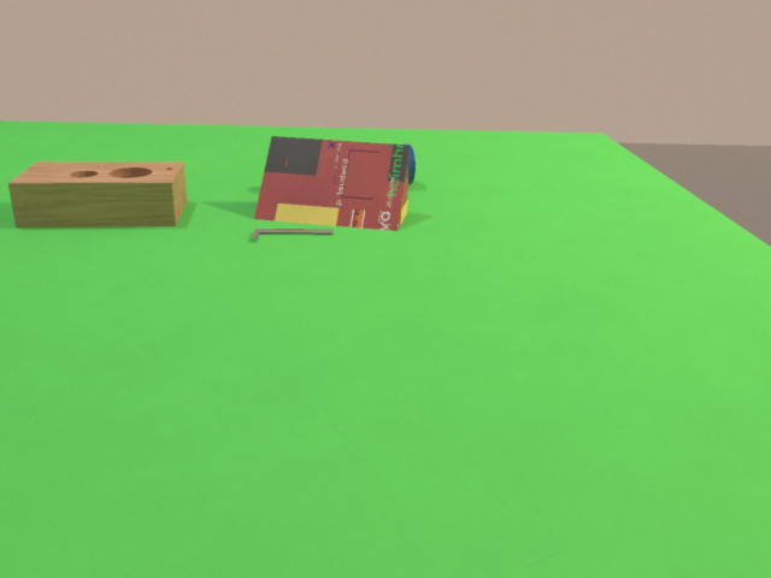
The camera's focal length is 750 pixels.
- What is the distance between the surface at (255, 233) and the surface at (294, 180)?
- 3.3 inches.
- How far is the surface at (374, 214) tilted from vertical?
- 42 deg.
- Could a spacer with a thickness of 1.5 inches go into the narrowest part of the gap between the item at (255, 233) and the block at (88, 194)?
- Yes.
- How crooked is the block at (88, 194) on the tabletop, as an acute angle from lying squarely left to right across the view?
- 6 deg.
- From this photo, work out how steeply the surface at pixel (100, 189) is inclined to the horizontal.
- 89 deg.
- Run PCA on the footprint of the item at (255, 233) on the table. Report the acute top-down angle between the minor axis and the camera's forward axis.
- 3 deg.
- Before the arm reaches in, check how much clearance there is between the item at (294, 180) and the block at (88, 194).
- 2.7 inches.
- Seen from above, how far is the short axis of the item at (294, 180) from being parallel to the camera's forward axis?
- 10 deg.
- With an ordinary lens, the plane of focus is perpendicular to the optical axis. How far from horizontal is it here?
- 67 deg.
